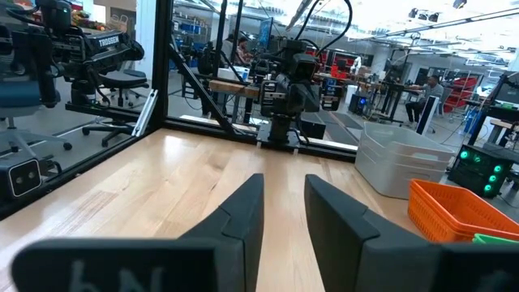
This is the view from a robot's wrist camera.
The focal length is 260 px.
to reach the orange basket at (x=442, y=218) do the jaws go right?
Yep.
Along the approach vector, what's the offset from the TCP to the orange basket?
Approx. 26.1 cm.
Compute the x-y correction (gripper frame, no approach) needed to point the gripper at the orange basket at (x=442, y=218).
Right 28.8 cm, down 20.4 cm.
